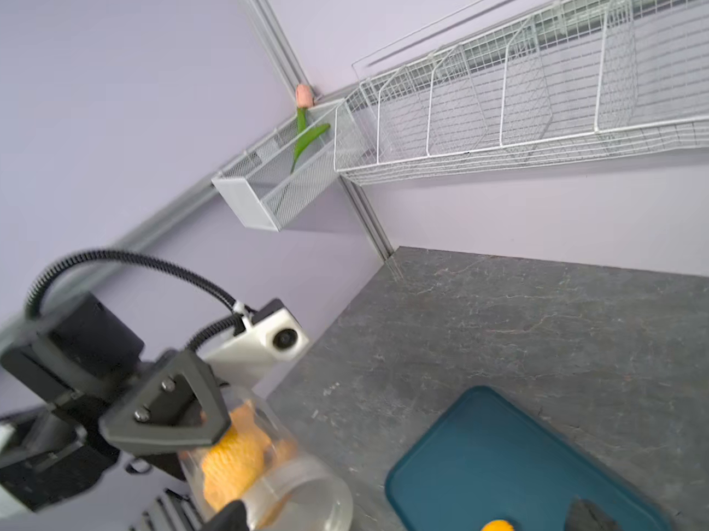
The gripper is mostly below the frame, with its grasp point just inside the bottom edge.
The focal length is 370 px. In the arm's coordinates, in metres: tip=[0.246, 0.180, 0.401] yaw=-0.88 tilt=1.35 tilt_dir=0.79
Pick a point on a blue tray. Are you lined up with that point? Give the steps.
Blue tray: pixel (485, 468)
Spot straight below the gripper: below the image
Offset right in the image ~ -0.058 m
Offset up in the image ~ 0.220 m
Image right, in the arm's axes = (cos(yaw), sin(yaw)) = (cos(-0.88), sin(-0.88)) = (0.637, -0.771)
Image up, in the arm's axes = (-sin(yaw), cos(yaw)) = (0.771, 0.637)
Move = offset right * image right + offset up * image up = -0.058 * (0.637, -0.771) + 0.220 * (0.771, 0.637) = (0.133, 0.185) m
Target = tip + move = (0.246, 0.180) + (0.133, 0.185) = (0.379, 0.365) m
Length of the move = sqrt(0.133**2 + 0.185**2) = 0.228 m
Lined up (within 0.02 m)? 0.228 >= 0.02, so no
